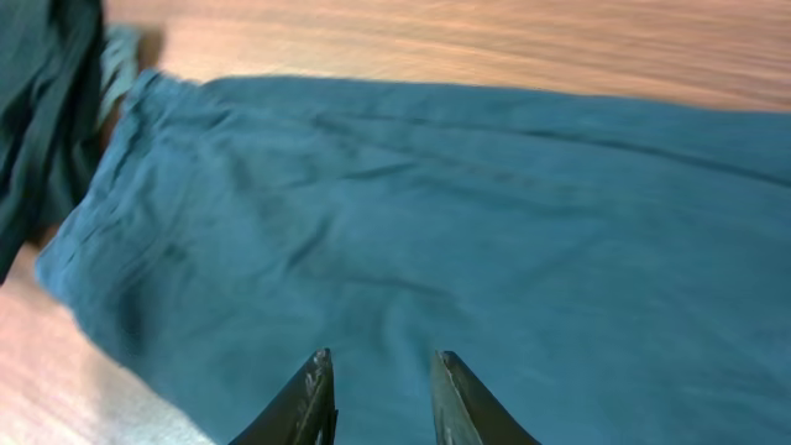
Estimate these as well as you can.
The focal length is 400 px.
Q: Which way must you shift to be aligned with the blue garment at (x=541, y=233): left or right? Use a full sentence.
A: Aligning the TCP with the blue garment at (x=541, y=233) requires a shift to the right.
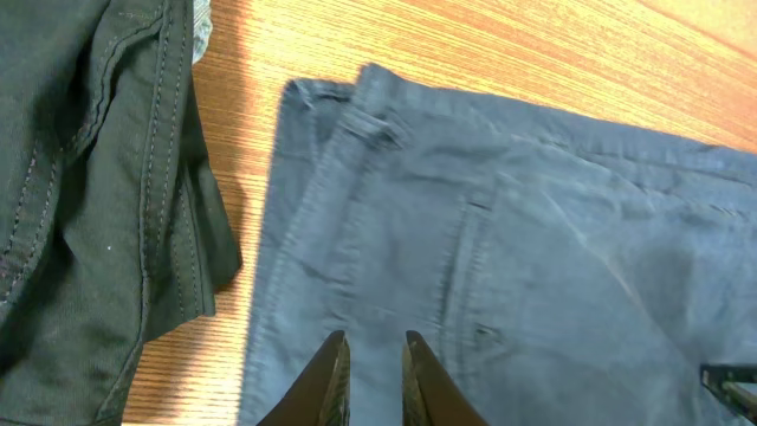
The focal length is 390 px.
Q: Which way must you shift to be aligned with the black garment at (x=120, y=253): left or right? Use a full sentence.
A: Aligning the TCP with the black garment at (x=120, y=253) requires a shift to the left.
